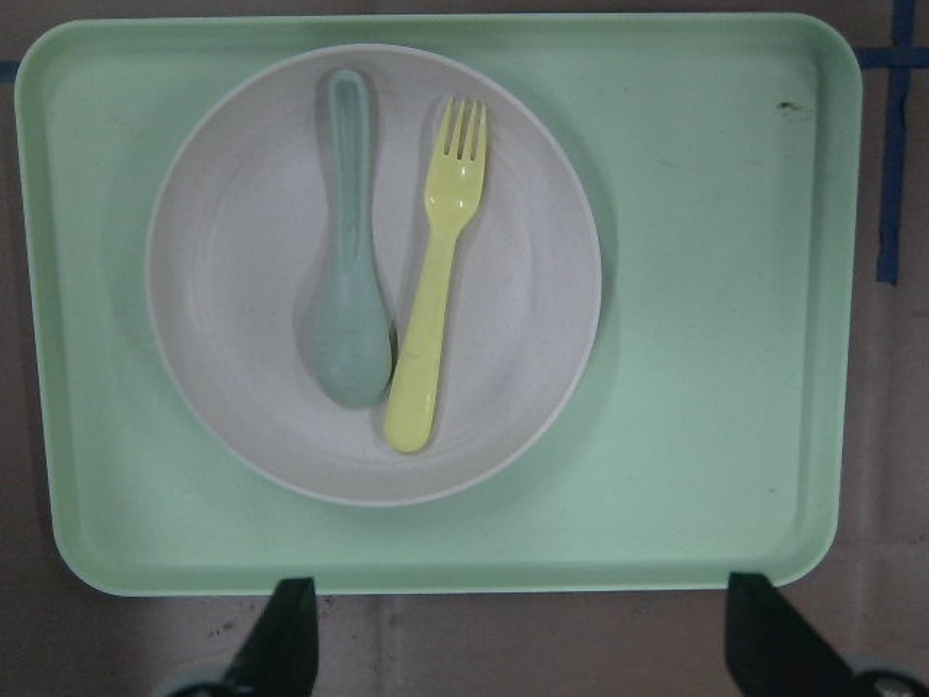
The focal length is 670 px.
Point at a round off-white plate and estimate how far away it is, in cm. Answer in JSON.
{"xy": [537, 291], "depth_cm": 31.2}
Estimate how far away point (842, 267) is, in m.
0.311
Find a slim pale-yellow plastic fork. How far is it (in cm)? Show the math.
Pixel: (437, 278)
Opposite edges: (401, 452), (471, 100)
Span in pixels = sqrt((471 - 401)^2 + (452 - 100)^2) = 359 px
Real span ≈ 16.2 cm
Depth = focal length * real span / span in pixels = 670 * 16.2 / 359 = 30.2 cm
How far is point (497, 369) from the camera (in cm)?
31.8
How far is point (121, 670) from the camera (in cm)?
33.3
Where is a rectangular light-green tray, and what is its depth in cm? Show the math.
Pixel: (711, 318)
Opposite edges: (33, 308), (850, 300)
Span in pixels = sqrt((850 - 33)^2 + (308 - 300)^2) = 817 px
Real span ≈ 37.9 cm
Depth = focal length * real span / span in pixels = 670 * 37.9 / 817 = 31.1 cm
